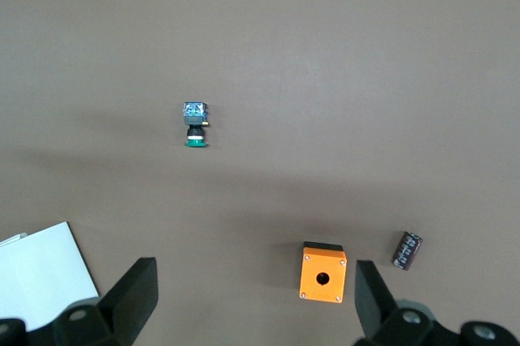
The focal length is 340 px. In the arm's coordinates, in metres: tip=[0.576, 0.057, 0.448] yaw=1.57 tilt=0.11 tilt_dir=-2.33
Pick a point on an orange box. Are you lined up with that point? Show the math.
Orange box: pixel (325, 261)
Going straight down, the gripper lands at: (293, 168)
Gap right in the picture ≈ 0.053 m
Gap up in the picture ≈ -0.151 m
Picture right, in the arm's axes = (cos(yaw), sin(yaw)) = (cos(1.57), sin(1.57)) = (0.001, 1.000)
Picture up, in the arm's axes = (-sin(yaw), cos(yaw)) = (-1.000, 0.001)
Move = gap right × picture right + gap up × picture up = 0.053 × (0.001, 1.000) + (-0.151) × (-1.000, 0.001) = (0.151, 0.053) m
New position = tip + move = (0.576, 0.057) + (0.151, 0.053) = (0.727, 0.110) m
Length of the move = √(0.151² + 0.053²) = 0.160 m
Lined up (within 0.02 m)? 0.160 ≥ 0.02, so no
